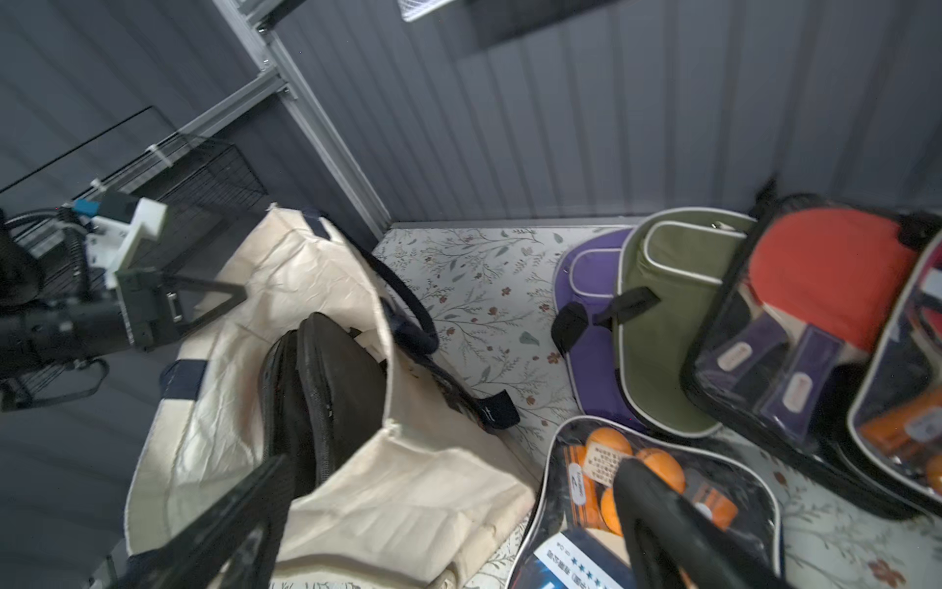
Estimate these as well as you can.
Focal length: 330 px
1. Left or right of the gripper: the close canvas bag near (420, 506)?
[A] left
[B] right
A
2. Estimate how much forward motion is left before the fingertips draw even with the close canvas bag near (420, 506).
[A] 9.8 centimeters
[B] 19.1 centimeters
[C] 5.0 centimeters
A
